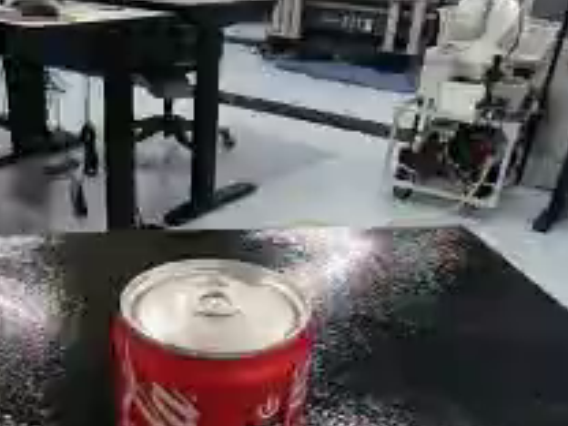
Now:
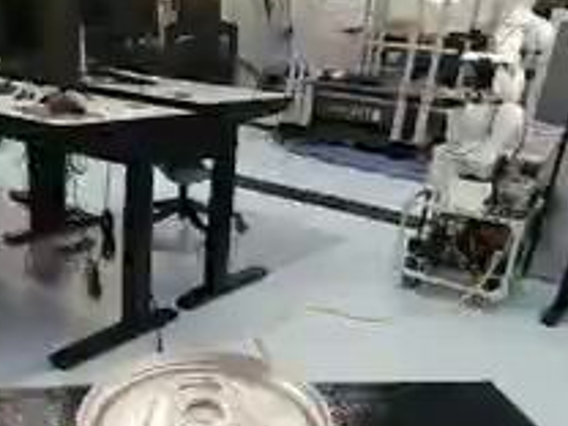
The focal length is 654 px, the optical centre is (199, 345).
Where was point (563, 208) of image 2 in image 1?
[558, 111]
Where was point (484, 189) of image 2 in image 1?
[477, 92]
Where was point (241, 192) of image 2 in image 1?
[227, 108]
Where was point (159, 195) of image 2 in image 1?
[142, 112]
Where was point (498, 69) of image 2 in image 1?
out of view
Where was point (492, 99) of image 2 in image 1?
out of view
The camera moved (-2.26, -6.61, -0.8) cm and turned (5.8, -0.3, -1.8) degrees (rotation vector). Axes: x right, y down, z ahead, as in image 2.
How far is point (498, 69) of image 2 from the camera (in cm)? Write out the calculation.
Match in image 1: out of view, so can't triangulate
Depth by eye ≈ 252.2 cm
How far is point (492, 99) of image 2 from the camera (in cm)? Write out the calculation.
Match in image 1: out of view, so can't triangulate
Depth by eye ≈ 260.7 cm
